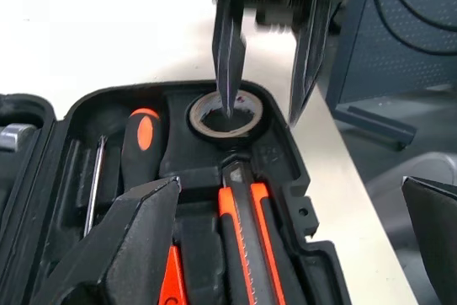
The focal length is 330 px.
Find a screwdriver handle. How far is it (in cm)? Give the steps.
Position in the image: (142, 152)
Opposite edges: (123, 147), (162, 153)
Span in pixels = √((162 − 123)² + (153 − 147)²) = 39 px
Real span ≈ 2.3 cm
Distance from the camera = focal length × real span ÷ span in pixels = 330 × 2.3 ÷ 39 = 19.5 cm
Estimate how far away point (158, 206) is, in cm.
8.5
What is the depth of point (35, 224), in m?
0.161
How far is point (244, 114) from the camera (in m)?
0.232
